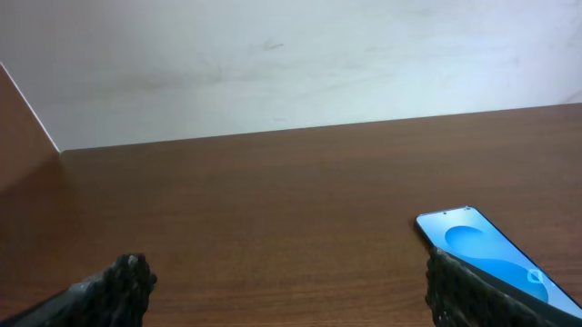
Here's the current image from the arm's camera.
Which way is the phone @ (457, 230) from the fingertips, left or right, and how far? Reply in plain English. The lateral shift required before the jaws line up with the phone @ (457, 230) is 17.9 cm right.
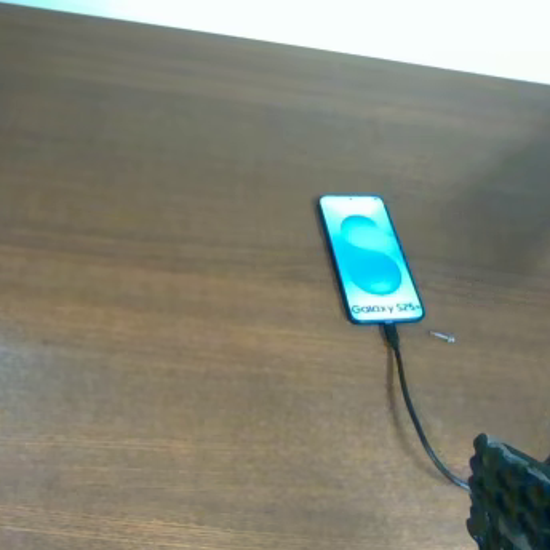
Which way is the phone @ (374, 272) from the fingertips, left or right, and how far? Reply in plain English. The lateral shift required before the jaws line up with the phone @ (374, 272) is 14.0 cm right.
